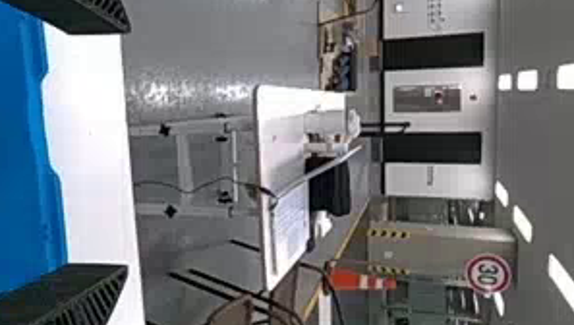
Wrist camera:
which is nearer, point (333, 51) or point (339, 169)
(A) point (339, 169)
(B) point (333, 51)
(A) point (339, 169)
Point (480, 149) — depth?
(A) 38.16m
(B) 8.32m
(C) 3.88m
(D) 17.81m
(B) 8.32m
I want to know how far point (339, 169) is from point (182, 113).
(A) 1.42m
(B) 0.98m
(B) 0.98m
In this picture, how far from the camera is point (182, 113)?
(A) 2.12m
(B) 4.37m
(A) 2.12m
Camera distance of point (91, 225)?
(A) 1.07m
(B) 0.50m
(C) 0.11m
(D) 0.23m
(B) 0.50m
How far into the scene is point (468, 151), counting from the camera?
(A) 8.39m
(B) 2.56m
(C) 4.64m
(A) 8.39m
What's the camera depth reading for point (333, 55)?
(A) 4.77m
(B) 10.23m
(A) 4.77m
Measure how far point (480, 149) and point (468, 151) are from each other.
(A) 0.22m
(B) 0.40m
(A) 0.22m
